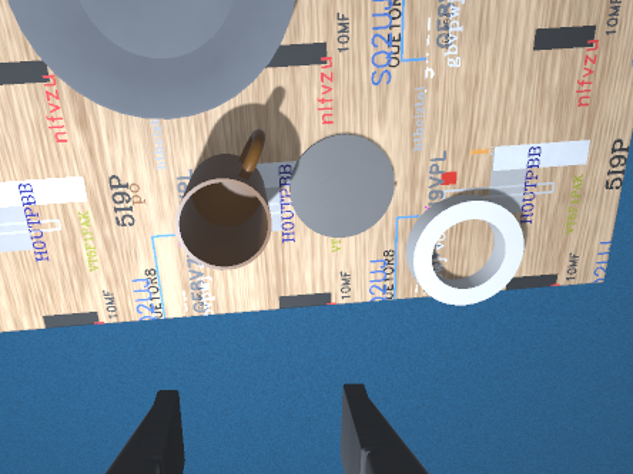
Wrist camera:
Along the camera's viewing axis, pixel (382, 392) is 171.7 centimetres out.
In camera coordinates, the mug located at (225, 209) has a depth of 48.4 centimetres.
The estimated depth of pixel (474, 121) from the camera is 49.6 centimetres.
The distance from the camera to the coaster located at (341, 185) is 49.3 centimetres.
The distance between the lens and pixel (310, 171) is 48.4 centimetres.
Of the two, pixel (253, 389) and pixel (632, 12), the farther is pixel (253, 389).
